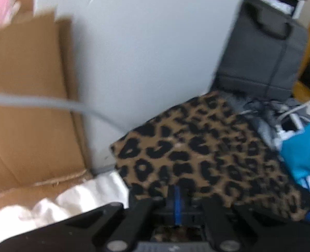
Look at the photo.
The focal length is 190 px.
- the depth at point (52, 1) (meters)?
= 0.115
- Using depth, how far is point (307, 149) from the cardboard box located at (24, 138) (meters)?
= 0.363
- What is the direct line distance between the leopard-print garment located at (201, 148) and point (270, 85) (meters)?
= 0.439
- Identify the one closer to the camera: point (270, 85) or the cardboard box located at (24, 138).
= cardboard box located at (24, 138)
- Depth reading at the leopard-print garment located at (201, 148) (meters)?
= 0.199
